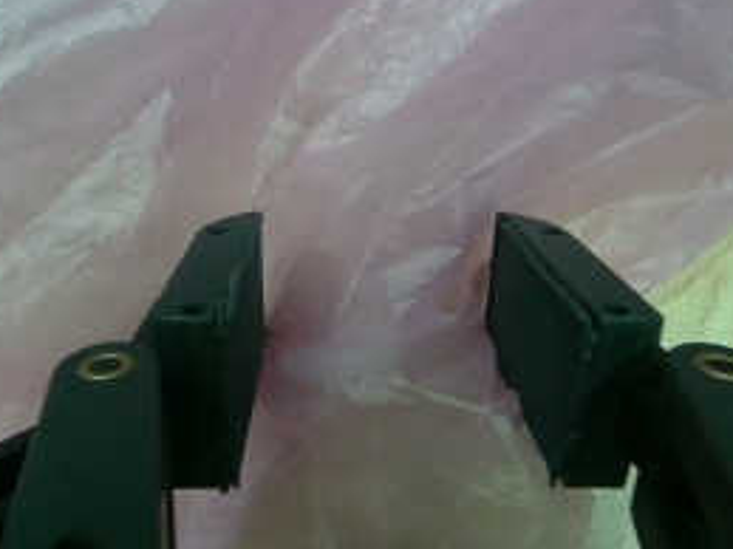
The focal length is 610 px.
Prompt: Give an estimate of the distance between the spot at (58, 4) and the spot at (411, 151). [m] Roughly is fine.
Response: Best guess: 0.08 meters.

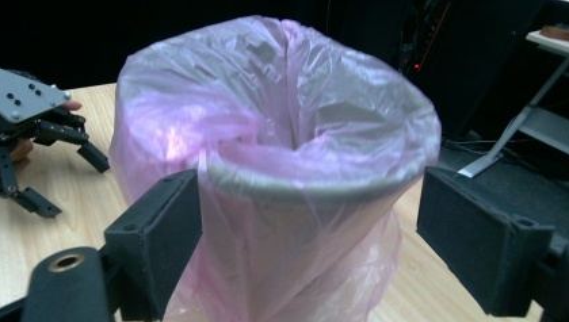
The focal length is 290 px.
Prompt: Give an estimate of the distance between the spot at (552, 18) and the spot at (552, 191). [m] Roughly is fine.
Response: Best guess: 0.93 meters.

